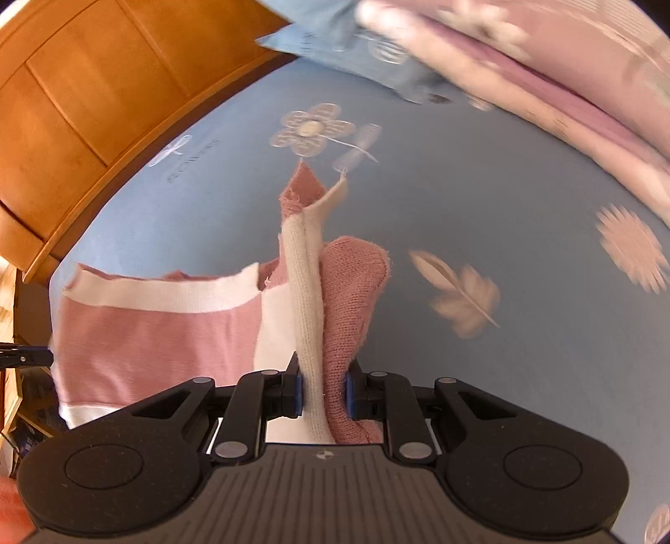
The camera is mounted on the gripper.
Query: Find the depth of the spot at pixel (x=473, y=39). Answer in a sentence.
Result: It's about 0.370 m away.
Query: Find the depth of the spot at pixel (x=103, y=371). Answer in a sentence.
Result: It's about 0.229 m away.
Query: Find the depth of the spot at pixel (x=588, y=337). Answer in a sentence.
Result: It's about 0.265 m away.
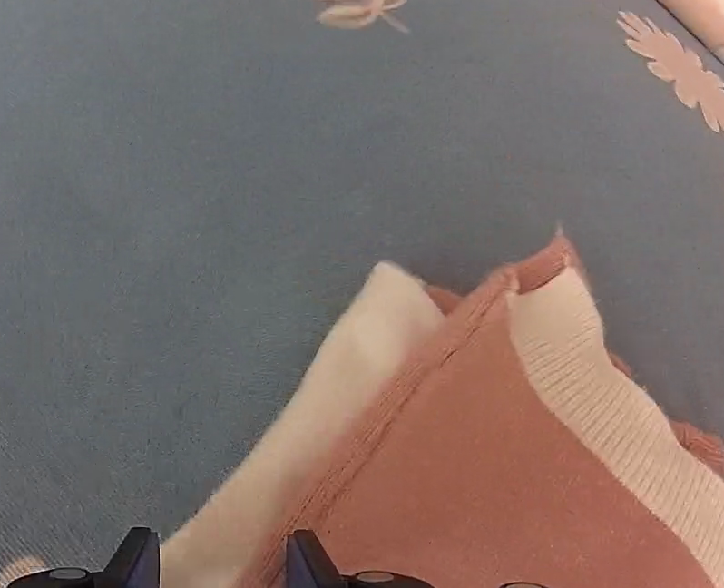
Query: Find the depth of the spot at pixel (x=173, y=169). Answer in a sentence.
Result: It's about 0.239 m away.
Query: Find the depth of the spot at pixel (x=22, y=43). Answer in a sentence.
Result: It's about 0.245 m away.
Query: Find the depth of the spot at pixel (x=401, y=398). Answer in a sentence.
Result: It's about 0.197 m away.
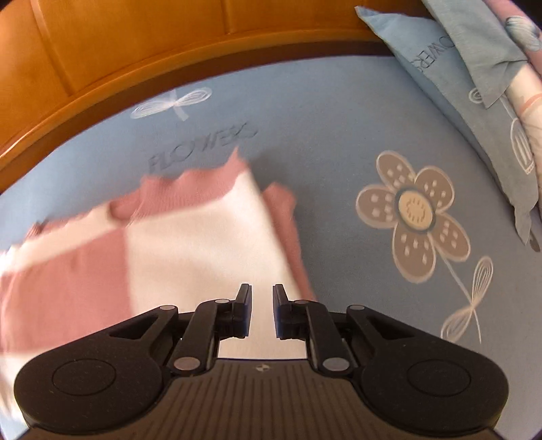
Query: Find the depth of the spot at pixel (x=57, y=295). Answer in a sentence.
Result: It's about 0.182 m away.
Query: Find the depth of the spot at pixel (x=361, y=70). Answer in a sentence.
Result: It's about 0.337 m away.
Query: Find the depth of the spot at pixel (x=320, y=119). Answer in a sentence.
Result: It's about 0.283 m away.
